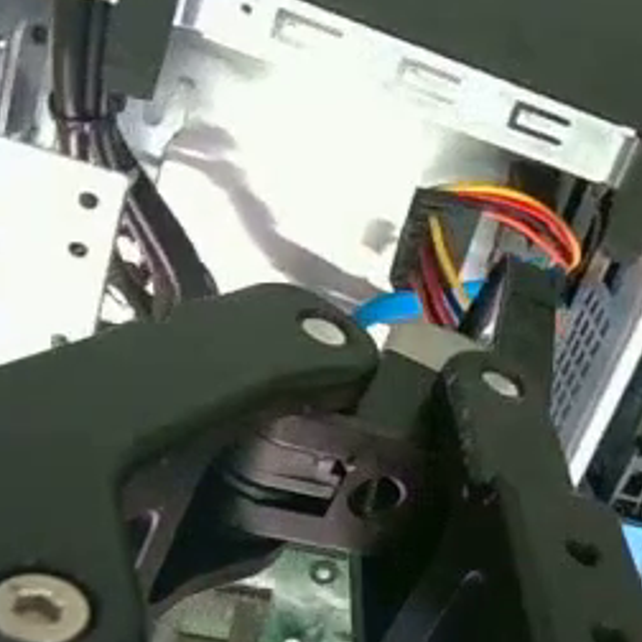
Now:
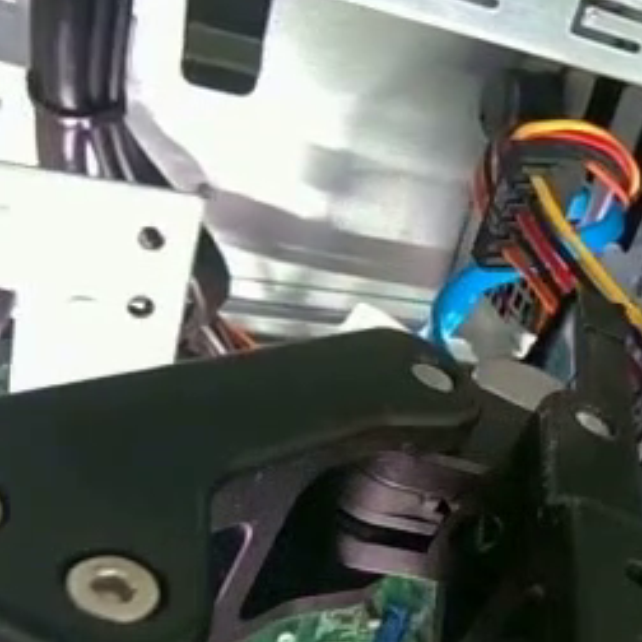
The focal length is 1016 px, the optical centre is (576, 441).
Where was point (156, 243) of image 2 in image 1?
[92, 204]
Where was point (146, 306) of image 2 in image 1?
[82, 250]
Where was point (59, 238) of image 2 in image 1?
[25, 191]
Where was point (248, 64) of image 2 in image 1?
[150, 81]
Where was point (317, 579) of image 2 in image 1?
on the gripper
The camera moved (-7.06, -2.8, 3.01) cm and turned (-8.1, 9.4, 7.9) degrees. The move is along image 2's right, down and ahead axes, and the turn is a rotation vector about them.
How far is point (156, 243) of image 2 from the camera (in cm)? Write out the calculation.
In image 1: (92, 204)
Lens distortion: small
With the camera's turn undone = (92, 204) rotated by (8.1, -9.4, -7.9) degrees = (-204, 106)
Shift in x = -204 - 156 = -360 px
Pixels from centre = -204 - 576 = -780 px
Depth = (focal length * move right - pixels from centre * move ahead) / shift = (1016 * (-7.06) - (-780) * 3.01) / (-360) = (-7172.96 - (-2347.8)) / (-360) = -4825.16 / (-360) = 13.4 cm
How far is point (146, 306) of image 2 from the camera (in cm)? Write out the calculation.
In image 1: (82, 250)
Lens distortion: small
With the camera's turn undone = (82, 250) rotated by (8.1, -9.4, -7.9) degrees = (-203, 161)
Shift in x = -203 - 146 = -349 px
Pixels from centre = -203 - 576 = -779 px
Depth = (focal length * move right - pixels from centre * move ahead) / shift = (1016 * (-7.06) - (-779) * 3.01) / (-349) = (-7172.96 - (-2344.79)) / (-349) = -4828.17 / (-349) = 13.8 cm
